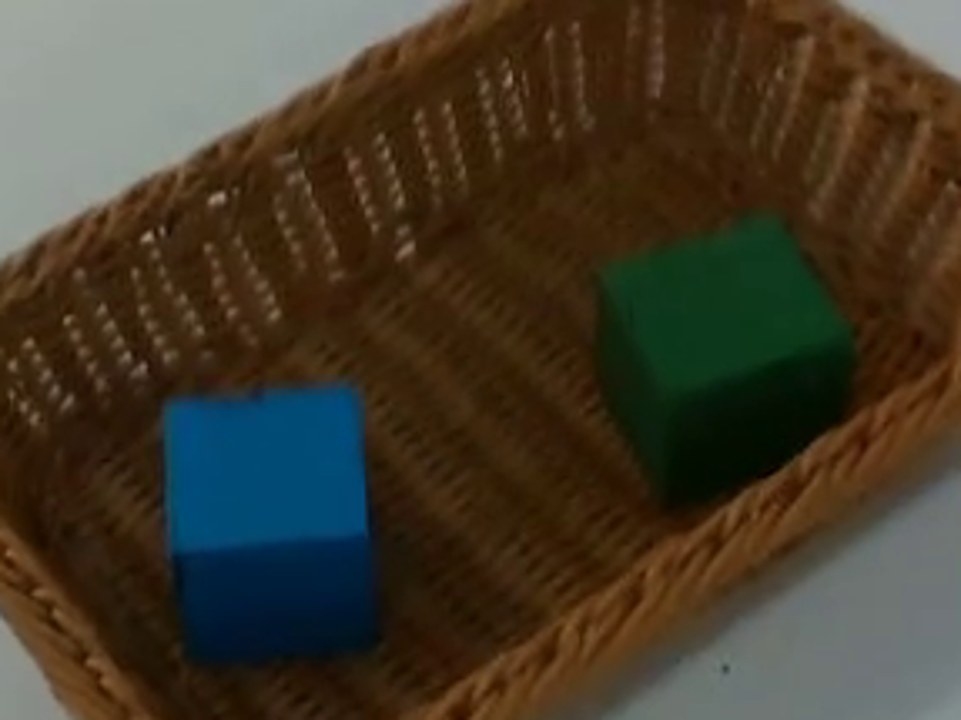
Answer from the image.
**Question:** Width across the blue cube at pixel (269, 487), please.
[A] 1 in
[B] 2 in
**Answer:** B

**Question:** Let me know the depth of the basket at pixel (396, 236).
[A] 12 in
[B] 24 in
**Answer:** B

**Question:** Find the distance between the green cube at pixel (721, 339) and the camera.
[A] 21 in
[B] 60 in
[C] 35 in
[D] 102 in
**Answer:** A

